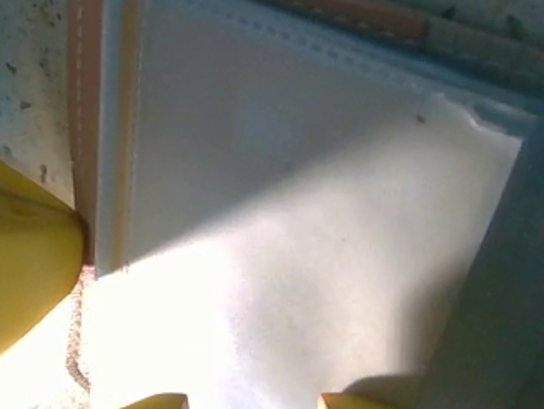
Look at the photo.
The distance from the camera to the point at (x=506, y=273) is 7 cm.
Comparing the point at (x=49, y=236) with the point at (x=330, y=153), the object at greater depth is the point at (x=49, y=236).
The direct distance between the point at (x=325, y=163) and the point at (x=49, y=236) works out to 6 cm.
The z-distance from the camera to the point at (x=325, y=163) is 8 cm.
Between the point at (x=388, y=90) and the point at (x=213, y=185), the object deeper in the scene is the point at (x=213, y=185).
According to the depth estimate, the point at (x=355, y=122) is 8 cm from the camera.
